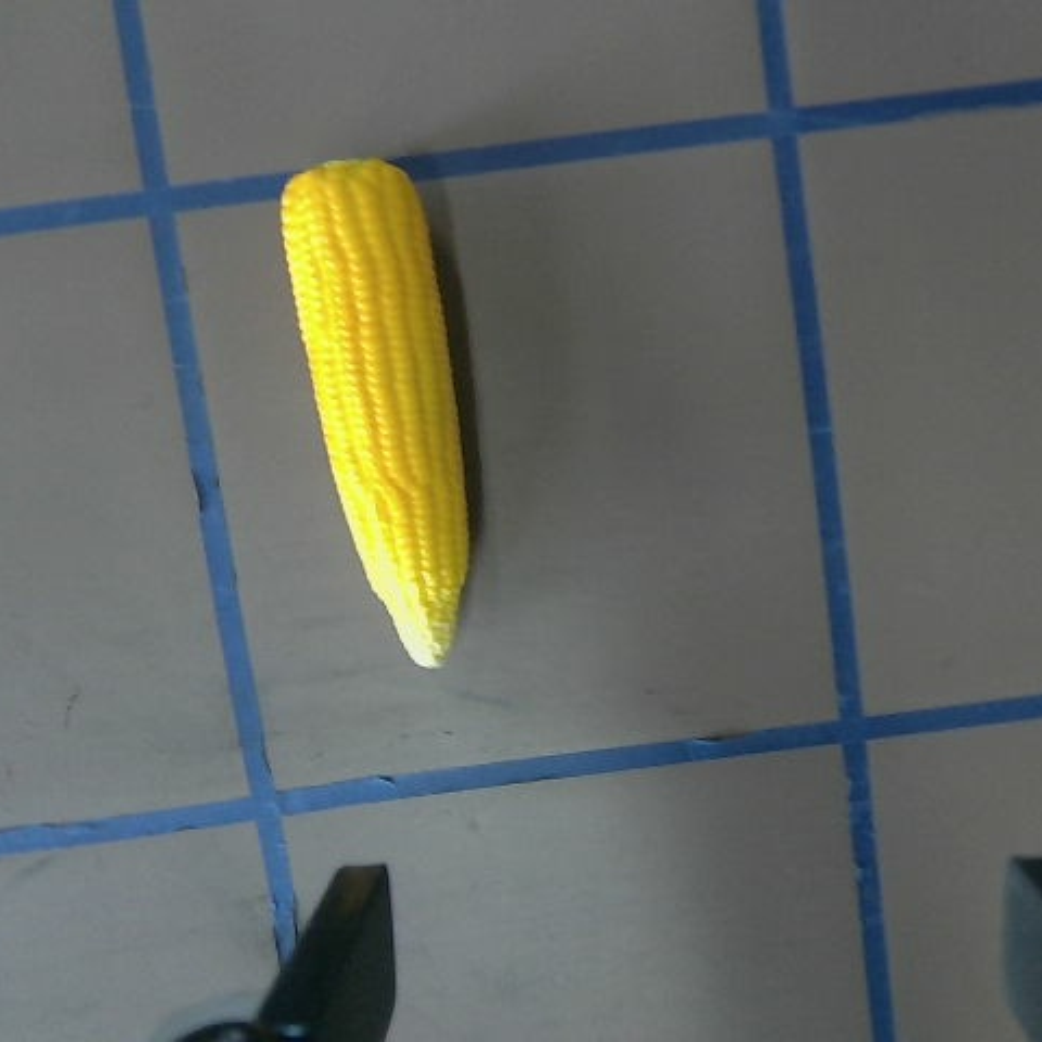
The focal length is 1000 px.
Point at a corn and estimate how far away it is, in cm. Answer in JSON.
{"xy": [357, 239], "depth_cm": 34.9}
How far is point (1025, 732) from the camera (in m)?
0.414
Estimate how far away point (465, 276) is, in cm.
39.1
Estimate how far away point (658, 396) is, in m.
0.397
